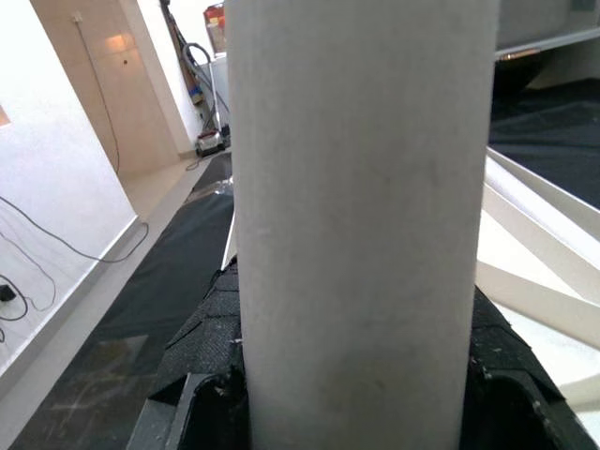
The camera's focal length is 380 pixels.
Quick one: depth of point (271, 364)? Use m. about 0.056 m
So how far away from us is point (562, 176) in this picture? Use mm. about 438 mm
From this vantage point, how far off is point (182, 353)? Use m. about 0.064 m
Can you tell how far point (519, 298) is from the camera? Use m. about 0.255 m
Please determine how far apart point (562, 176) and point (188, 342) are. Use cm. about 50.1 cm
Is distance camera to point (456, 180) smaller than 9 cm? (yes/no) yes
